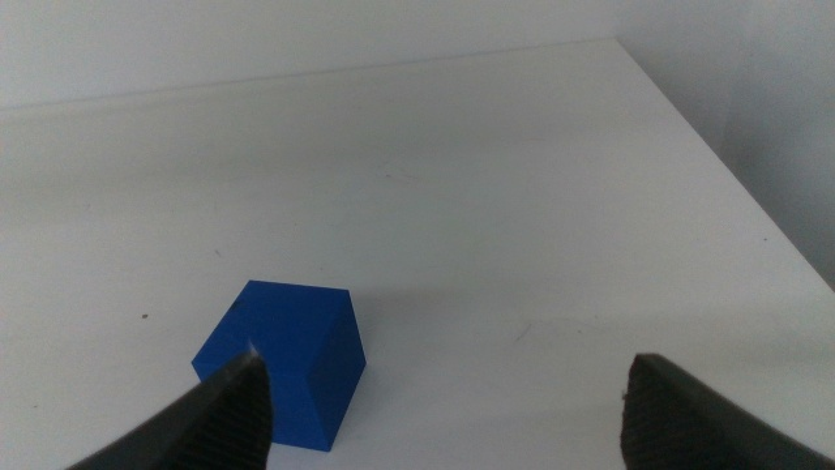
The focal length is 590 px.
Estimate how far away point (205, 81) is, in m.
0.61
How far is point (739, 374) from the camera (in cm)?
25.7
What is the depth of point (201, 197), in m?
0.43
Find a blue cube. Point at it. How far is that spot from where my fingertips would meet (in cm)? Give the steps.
Where the fingertips would meet: at (445, 396), depth ≈ 11.9 cm
Blue cube: at (291, 320), depth ≈ 24.5 cm
Ahead = object depth − fingertip depth = 24.5 − 11.9 = 12.6 cm
Right of the fingertips ≈ -5.6 cm
Down from the fingertips ≈ 0.2 cm
Distance = √(ahead² + right² + down²) = √(12.6² + (-5.6)² + 0.2²) = 13.8 cm
